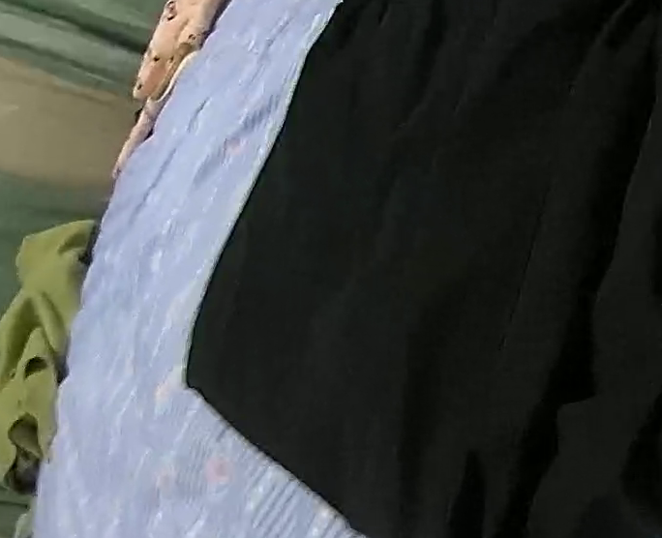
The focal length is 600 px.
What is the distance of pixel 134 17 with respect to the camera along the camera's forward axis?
5.953ft

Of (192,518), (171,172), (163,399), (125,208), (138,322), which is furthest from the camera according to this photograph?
(125,208)

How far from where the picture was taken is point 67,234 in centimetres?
116.0

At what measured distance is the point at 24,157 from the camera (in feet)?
5.924

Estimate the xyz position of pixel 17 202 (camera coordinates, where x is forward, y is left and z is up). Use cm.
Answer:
(184.9, 107.9, 29.3)

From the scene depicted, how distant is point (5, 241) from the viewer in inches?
74.18

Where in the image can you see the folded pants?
(511, 233)

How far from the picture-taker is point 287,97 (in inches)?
16.39

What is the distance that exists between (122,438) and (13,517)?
7.113 ft

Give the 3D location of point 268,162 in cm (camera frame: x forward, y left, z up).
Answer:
(34.8, 3.8, 6.3)

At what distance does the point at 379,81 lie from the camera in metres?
0.271

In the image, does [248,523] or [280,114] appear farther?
[280,114]

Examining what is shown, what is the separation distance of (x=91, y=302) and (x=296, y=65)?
24.23 inches

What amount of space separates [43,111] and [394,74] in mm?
1912

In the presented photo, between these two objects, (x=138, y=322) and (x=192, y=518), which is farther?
(x=138, y=322)

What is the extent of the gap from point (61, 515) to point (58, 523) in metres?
0.028

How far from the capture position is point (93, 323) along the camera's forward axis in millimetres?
798

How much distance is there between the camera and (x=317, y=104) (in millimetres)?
320
